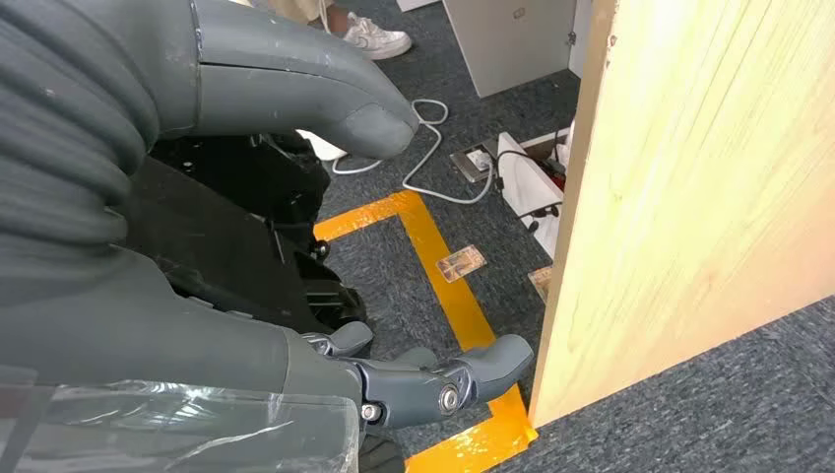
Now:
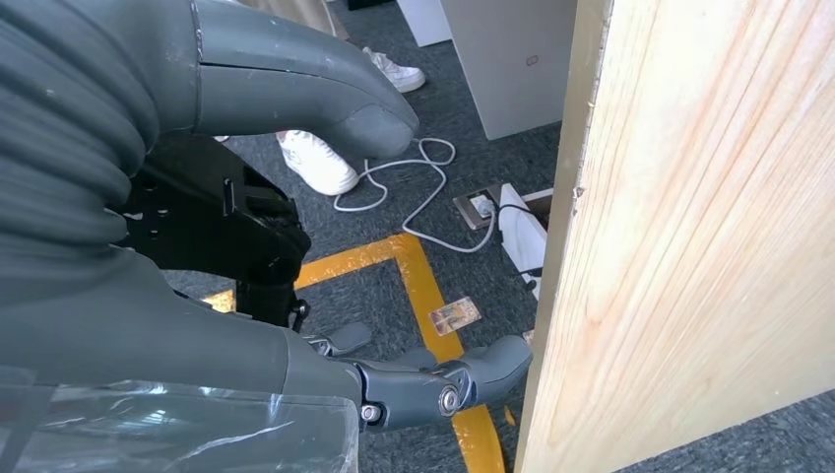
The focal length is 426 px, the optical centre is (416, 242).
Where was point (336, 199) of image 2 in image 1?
[334, 163]
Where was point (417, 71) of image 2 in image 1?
[402, 35]
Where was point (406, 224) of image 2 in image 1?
[405, 182]
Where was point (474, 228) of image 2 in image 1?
[472, 181]
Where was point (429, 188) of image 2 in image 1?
[426, 147]
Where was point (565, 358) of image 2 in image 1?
[589, 235]
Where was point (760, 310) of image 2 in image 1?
[758, 194]
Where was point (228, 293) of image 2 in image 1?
hidden
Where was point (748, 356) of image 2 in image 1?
[746, 250]
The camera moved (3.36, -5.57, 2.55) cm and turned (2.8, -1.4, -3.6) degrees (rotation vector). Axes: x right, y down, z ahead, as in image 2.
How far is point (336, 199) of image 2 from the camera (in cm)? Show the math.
Same point in image 1: (334, 163)
Lens distortion: small
With the camera's turn undone = (334, 163) rotated by (-2.8, 1.4, 3.6) degrees = (350, 180)
Disparity in y = 180 - 199 = -19 px
Pixels from centre = 180 - 242 = -62 px
Depth = (focal length × move down - pixels from centre × move ahead) / disparity = (426 × (-5.57) - (-62) × 2.55) / (-19) = (-2372.82 - (-158.1)) / (-19) = -2214.72 / (-19) = 116.6 cm
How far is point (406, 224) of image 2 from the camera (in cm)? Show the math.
Same point in image 1: (405, 182)
Lens distortion: small
With the camera's turn undone = (405, 182) rotated by (-2.8, 1.4, 3.6) degrees = (419, 203)
Disparity in y = 203 - 224 = -21 px
Pixels from centre = 203 - 242 = -39 px
Depth = (focal length × move down - pixels from centre × move ahead) / disparity = (426 × (-5.57) - (-39) × 2.55) / (-21) = (-2372.82 - (-99.45)) / (-21) = -2273.37 / (-21) = 108.3 cm
